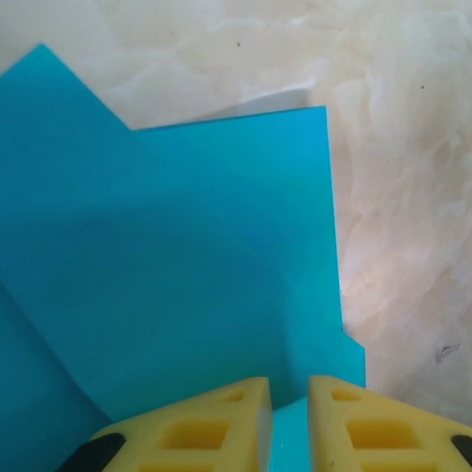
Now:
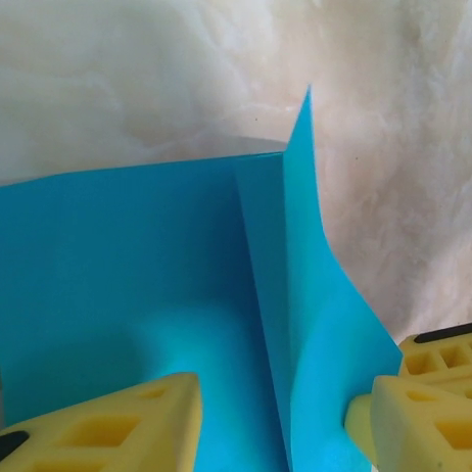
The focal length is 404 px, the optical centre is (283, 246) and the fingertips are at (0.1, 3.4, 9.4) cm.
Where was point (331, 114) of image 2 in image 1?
[413, 23]
